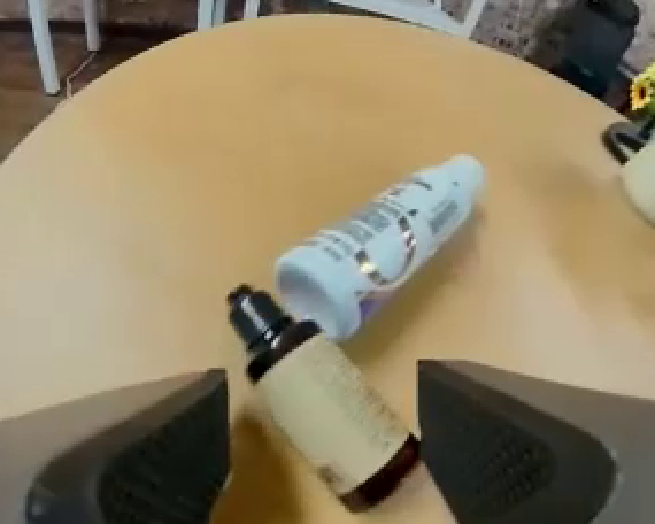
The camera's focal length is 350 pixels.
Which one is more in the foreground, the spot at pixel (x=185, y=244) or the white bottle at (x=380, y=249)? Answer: It looks like the white bottle at (x=380, y=249) is nearer.
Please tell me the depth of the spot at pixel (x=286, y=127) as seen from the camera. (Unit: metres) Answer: 0.226 metres, roughly.
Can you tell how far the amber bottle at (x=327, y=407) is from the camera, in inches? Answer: Close to 4.0 inches.
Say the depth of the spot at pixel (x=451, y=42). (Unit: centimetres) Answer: The spot at pixel (x=451, y=42) sits about 48.6 centimetres away.
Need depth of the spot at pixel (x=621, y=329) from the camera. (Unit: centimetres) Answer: I'd say 18.7 centimetres.
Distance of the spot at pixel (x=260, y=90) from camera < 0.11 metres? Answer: Nope
